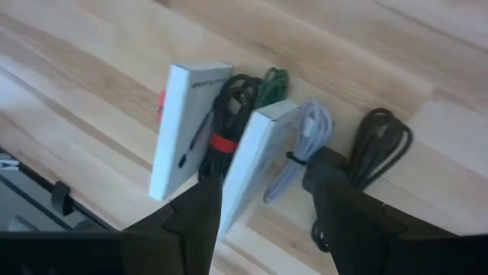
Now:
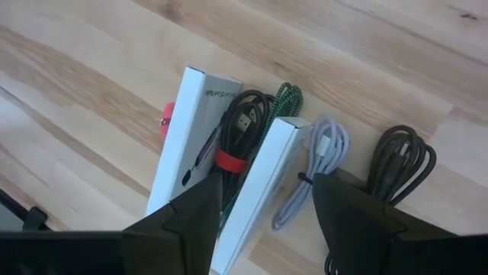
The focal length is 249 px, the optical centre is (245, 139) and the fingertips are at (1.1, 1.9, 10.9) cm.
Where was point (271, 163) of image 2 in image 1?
[252, 152]
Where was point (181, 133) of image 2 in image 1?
[172, 125]
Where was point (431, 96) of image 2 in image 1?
[413, 77]
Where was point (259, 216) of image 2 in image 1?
[249, 191]
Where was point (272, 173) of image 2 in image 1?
[253, 159]
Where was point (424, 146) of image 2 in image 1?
[402, 127]
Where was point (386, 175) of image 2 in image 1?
[366, 154]
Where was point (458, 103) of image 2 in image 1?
[440, 84]
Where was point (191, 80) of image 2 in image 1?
[177, 77]
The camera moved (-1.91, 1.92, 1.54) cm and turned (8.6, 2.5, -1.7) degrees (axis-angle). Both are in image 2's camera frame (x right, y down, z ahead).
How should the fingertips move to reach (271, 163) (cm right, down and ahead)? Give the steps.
In image 1: (252, 152)
Lens distortion: small
Without the rotation = (252, 152) rotated by (-8.6, -2.5, 1.7) degrees = (240, 190)
Parallax in x = 240 - 271 = -31 px
Pixels from centre = 240 - 245 = -5 px
Depth = (focal length * move right - pixels from centre * move ahead) / parallax = (249 * (-1.91) - (-5) * 1.54) / (-31) = (-475.59 - (-7.7)) / (-31) = -467.89 / (-31) = 15.1 cm
Right of the camera = (x - centre x) * depth / focal length = (271 - 245) * 15.1 / 249 = 1.6 cm
Down from the camera = (y - centre y) * depth / focal length = (163 - 139) * 15.1 / 249 = 1.5 cm
From the fingertips = (right, down, depth) - fingertips = (1.6, 1.5, 15.1) - (1.1, 1.9, 10.9) = (0.5, -0.4, 4.2) cm
Between the fingers? no
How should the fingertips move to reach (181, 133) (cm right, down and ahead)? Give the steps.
In image 1: (172, 125)
Lens distortion: small
Without the rotation = (172, 125) rotated by (-8.6, -2.5, 1.7) degrees = (160, 160)
Parallax in y = 160 - 133 = 27 px
Pixels from centre = 160 - 139 = 21 px
Depth = (focal length * move down - pixels from centre * move ahead) / parallax = (249 * 1.92 - 21 * 1.54) / 27 = (478.08 - 32.34) / 27 = 445.74 / 27 = 16.5 cm
Right of the camera = (x - centre x) * depth / focal length = (181 - 245) * 16.5 / 249 = -4.2 cm
Down from the camera = (y - centre y) * depth / focal length = (133 - 139) * 16.5 / 249 = -0.4 cm
From the fingertips = (right, down, depth) - fingertips = (-4.2, -0.4, 16.5) - (1.1, 1.9, 10.9) = (-5.3, -2.3, 5.6) cm
Between the fingers? no
